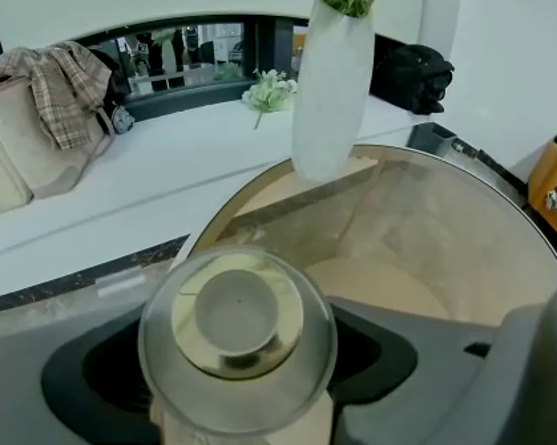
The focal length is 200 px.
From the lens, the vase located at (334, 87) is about 16.1cm away.
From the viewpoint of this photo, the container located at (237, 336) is 6.8cm away.
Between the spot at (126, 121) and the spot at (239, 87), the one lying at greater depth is the spot at (239, 87).
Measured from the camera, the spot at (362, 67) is 15.4cm away.
